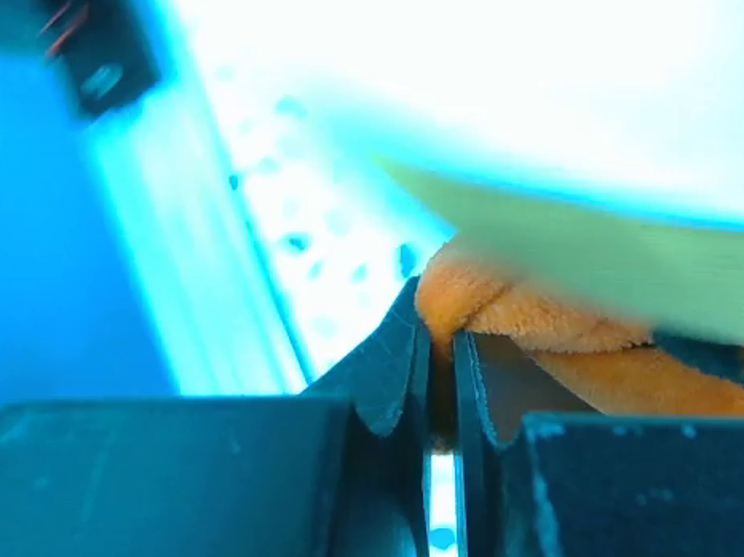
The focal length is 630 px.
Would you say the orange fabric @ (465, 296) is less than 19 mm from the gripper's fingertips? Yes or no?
no
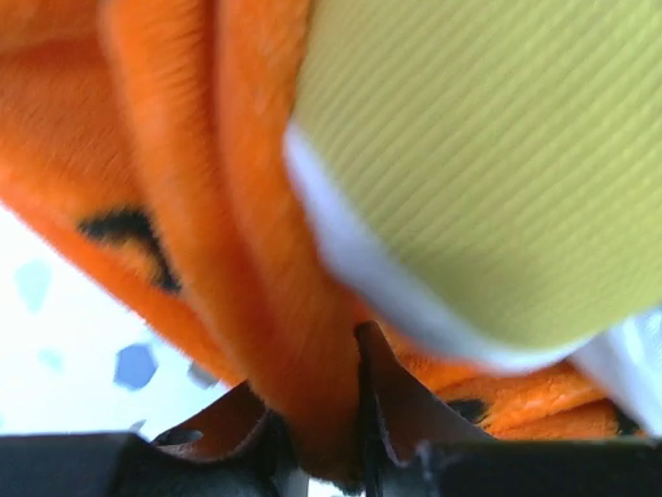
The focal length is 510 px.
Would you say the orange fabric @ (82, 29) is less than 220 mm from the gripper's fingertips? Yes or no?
yes
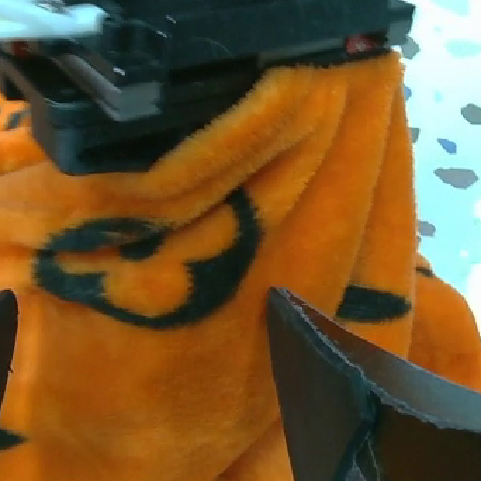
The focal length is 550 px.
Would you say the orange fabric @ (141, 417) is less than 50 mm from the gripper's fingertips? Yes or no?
yes
